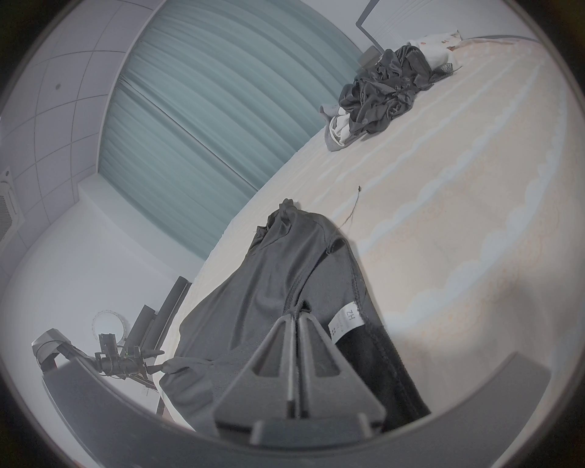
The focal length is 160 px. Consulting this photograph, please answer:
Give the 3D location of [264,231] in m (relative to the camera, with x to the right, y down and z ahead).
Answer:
(-0.063, -0.007, 0.357)

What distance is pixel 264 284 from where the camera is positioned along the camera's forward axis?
0.225 meters

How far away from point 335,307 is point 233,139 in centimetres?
175.0

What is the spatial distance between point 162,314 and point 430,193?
2.626 metres

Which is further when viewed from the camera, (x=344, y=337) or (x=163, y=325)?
(x=163, y=325)

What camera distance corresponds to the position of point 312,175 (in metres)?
0.402

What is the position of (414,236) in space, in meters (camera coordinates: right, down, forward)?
(0.095, 0.002, 0.104)

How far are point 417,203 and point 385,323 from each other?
104 mm

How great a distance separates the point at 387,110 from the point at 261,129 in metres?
1.424

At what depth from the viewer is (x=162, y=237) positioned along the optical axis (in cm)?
203.2

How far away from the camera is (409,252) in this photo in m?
0.102

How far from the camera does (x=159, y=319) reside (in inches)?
60.42

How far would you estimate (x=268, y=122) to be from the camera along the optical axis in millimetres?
1298

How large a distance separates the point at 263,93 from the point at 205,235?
193.6cm

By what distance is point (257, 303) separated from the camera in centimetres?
20.3

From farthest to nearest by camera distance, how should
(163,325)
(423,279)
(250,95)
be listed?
(163,325) > (250,95) > (423,279)

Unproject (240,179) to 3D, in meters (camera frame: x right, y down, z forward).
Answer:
(-0.577, -0.615, 1.656)

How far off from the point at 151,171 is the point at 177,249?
1.226 m

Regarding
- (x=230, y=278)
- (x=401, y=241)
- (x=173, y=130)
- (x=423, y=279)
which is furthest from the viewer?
(x=173, y=130)

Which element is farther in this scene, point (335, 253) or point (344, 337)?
point (335, 253)

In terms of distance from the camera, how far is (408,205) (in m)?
0.125

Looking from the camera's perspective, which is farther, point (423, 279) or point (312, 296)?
point (312, 296)

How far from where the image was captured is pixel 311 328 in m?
0.073
